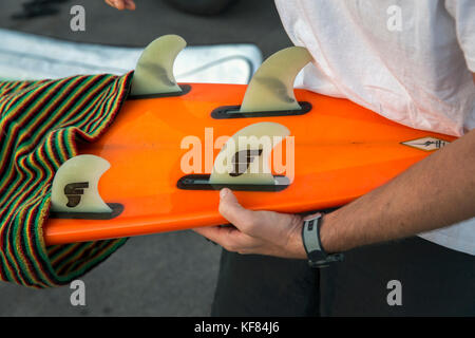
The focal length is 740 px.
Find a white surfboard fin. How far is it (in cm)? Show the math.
Position in the image: (244, 162)
Edges: (182, 188), (289, 133)
Size in pixels = sqrt((289 - 182)**2 + (188 - 133)**2) = 120 px
True size ~ 16.2 cm
Distance = focal length * true size / size in pixels = 740 * 16.2 / 120 = 99.9 cm
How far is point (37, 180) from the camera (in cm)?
103.4
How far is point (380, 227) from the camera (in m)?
0.906
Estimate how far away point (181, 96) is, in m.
1.185
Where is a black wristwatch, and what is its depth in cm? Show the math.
Position in the image: (317, 244)
Edges: (307, 220), (324, 266)
Size in pixels = sqrt((324 - 307)**2 + (266 - 220)**2) = 49 px
True size ~ 6.4 cm
Distance = focal length * true size / size in pixels = 740 * 6.4 / 49 = 96.7 cm
